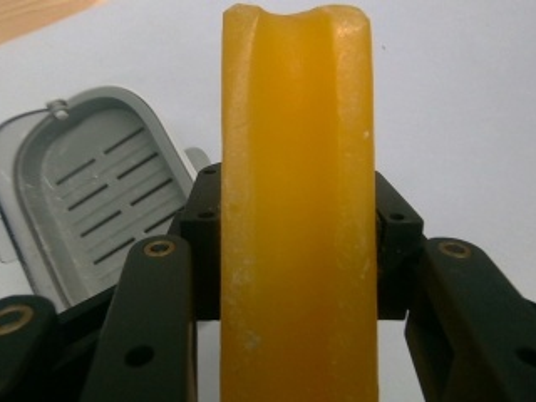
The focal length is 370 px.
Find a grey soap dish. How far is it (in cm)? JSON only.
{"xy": [91, 173], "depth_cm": 19.2}
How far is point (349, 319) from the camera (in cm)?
6.9
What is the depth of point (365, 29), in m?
0.073
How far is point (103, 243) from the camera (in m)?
0.186
